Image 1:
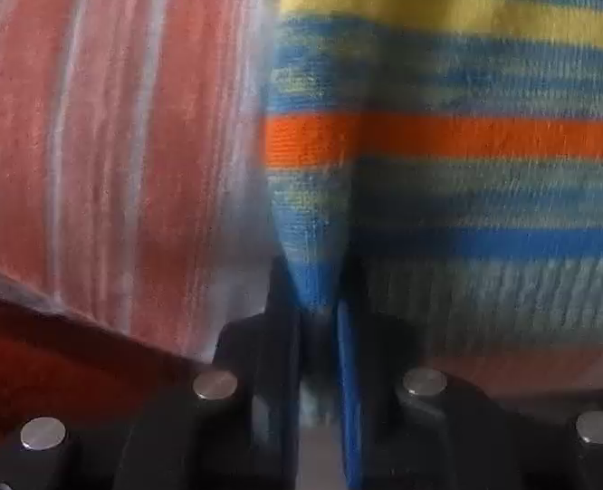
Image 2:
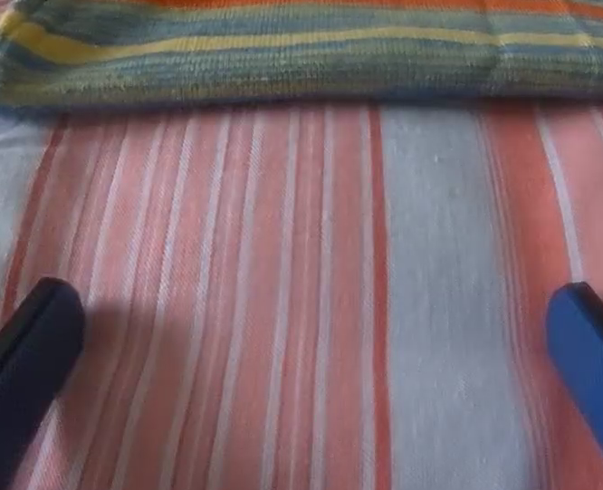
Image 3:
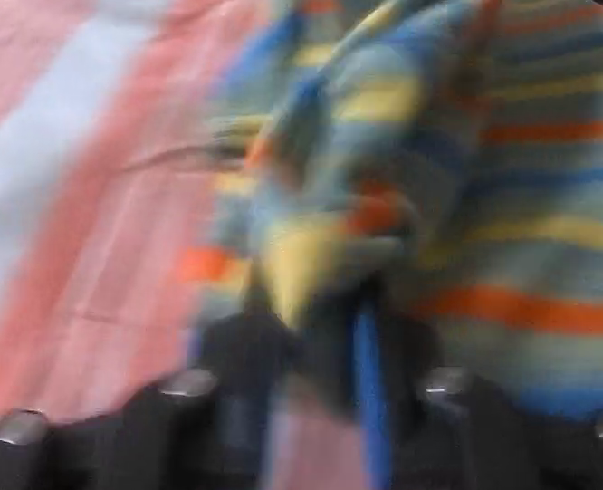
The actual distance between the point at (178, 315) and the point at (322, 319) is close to 0.045 meters.
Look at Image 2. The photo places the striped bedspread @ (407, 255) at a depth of 0.108 meters.
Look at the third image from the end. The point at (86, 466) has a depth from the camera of 0.072 meters.
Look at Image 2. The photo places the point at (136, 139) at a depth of 0.124 meters.
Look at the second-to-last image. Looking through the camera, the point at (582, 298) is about 0.090 meters away.
